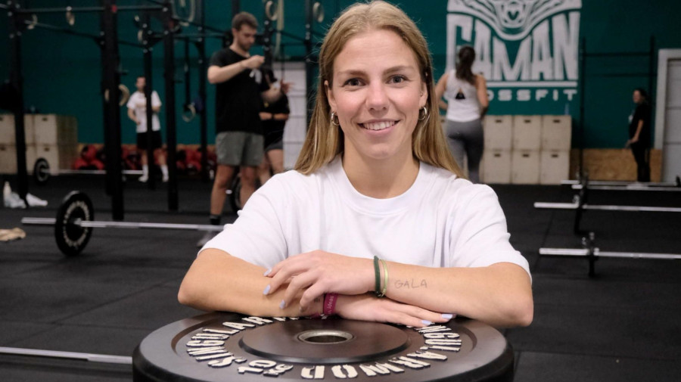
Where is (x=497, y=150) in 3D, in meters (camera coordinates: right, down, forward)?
(2.19, -0.57, 9.37)

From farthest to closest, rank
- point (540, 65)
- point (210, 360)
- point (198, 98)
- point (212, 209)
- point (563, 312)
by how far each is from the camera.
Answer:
1. point (540, 65)
2. point (198, 98)
3. point (212, 209)
4. point (563, 312)
5. point (210, 360)

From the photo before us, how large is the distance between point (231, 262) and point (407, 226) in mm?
332

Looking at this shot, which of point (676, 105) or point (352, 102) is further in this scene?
point (676, 105)

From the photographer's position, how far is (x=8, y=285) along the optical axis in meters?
3.30

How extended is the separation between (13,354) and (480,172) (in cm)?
788

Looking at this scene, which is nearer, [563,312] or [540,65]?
[563,312]

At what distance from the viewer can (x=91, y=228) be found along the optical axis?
4133 mm

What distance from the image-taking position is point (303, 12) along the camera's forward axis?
33.5ft

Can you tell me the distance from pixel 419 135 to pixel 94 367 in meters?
1.44

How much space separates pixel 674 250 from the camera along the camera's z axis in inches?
168

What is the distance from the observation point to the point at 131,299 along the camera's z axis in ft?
9.82

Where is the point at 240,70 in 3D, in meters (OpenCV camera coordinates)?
(-0.60, -0.72, 4.04)

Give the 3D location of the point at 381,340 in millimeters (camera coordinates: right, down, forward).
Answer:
(54, 195, 875)

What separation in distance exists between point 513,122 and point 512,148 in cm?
36

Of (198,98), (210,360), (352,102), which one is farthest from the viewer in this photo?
(198,98)

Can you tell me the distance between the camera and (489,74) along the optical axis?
970cm

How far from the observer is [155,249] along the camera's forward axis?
4.28 metres

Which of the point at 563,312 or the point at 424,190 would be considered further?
the point at 563,312

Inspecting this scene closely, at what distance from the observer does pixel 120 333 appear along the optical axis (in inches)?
97.3

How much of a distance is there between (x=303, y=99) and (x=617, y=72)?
14.9ft

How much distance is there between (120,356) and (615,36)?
29.2 feet

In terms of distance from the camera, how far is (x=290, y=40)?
34.1 ft
